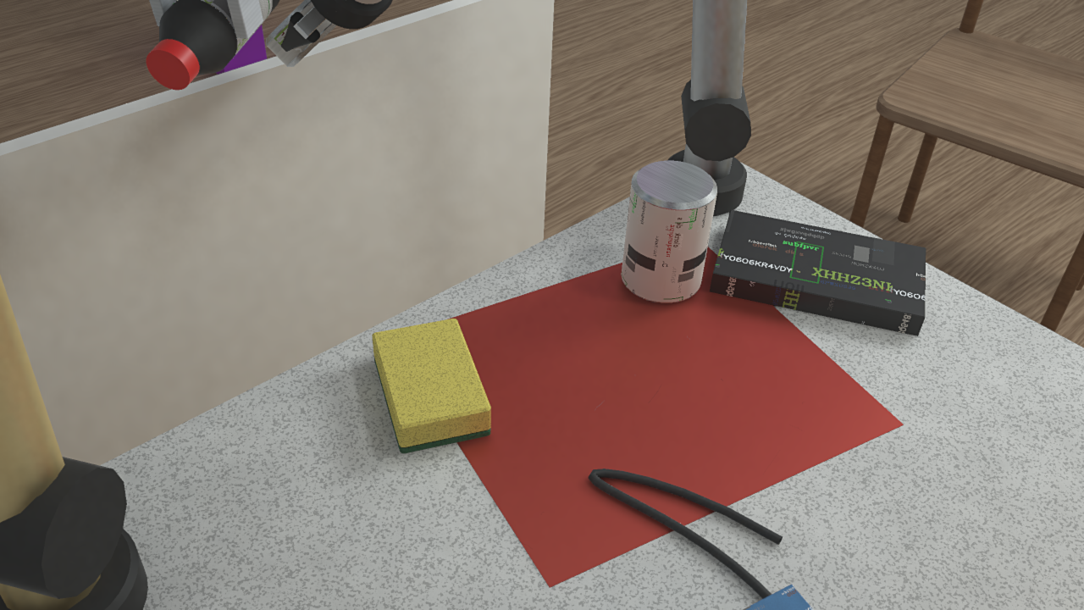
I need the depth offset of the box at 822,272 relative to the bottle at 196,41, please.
0.262 m
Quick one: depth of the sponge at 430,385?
0.770 m
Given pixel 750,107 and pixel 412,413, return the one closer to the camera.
Pixel 412,413
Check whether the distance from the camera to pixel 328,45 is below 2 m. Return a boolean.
True
